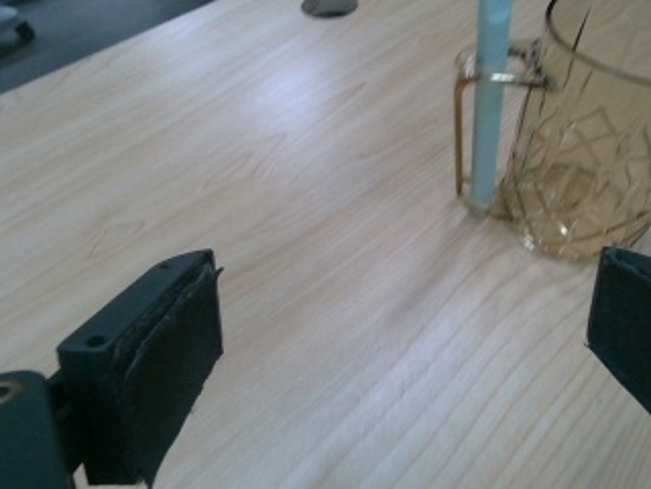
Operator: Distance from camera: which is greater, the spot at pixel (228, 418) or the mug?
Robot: the spot at pixel (228, 418)
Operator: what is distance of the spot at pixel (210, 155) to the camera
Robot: 27.5cm
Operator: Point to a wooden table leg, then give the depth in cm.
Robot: no wooden table leg in this image
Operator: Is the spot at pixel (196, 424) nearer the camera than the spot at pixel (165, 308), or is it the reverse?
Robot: the spot at pixel (165, 308)
